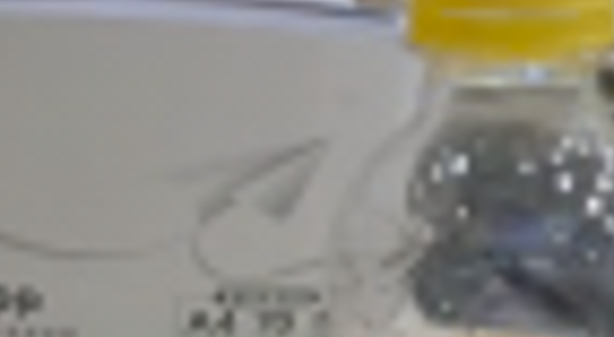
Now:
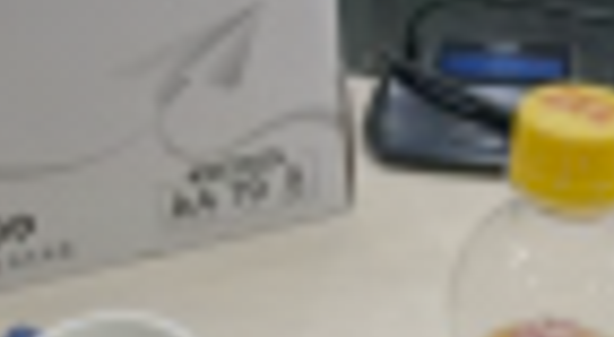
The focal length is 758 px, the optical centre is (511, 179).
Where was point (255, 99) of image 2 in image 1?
[299, 235]
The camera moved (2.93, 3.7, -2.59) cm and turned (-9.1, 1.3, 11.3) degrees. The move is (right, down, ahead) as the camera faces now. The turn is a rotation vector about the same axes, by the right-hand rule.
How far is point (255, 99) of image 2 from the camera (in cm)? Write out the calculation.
Match in image 1: (299, 235)
Lens distortion: too large to triangulate
Depth ≈ 43.9 cm
